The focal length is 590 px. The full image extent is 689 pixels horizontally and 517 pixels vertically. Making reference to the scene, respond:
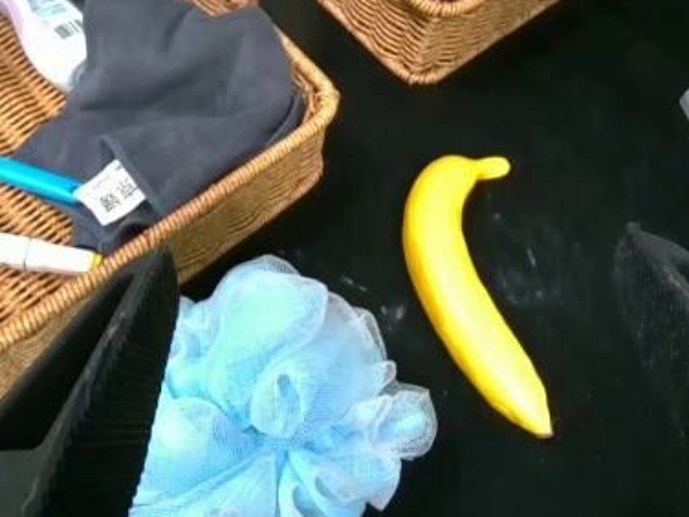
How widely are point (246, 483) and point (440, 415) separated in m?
0.149

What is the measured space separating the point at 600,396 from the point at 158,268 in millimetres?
316

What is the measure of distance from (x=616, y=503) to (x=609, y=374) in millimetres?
75

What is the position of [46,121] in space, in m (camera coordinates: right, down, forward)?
(-0.188, -0.086, 0.375)

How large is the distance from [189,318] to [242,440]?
61 mm

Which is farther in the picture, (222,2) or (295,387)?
(222,2)

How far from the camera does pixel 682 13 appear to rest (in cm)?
52.0

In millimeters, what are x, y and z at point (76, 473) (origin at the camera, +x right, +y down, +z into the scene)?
(-36, 29, 77)

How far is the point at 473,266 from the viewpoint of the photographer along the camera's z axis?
0.383 metres

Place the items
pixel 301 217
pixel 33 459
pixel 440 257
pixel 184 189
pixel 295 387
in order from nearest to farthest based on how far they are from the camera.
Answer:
1. pixel 33 459
2. pixel 295 387
3. pixel 184 189
4. pixel 440 257
5. pixel 301 217

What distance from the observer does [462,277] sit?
342mm

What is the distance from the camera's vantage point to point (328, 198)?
1.268 feet

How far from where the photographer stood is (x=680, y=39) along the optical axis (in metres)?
0.505

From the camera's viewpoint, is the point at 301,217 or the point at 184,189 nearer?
the point at 184,189

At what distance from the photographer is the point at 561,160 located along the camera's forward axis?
0.430 metres

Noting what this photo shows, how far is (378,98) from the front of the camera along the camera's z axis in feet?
1.412

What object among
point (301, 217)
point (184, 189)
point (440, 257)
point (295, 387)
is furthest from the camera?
point (301, 217)

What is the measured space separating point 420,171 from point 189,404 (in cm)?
24.7

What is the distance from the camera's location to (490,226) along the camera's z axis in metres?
0.396

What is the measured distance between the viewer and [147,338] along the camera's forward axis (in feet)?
0.344

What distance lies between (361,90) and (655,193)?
0.225 metres

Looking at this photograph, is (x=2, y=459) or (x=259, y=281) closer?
(x=2, y=459)

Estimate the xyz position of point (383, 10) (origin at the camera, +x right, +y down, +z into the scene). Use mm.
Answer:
(27, -172, 414)
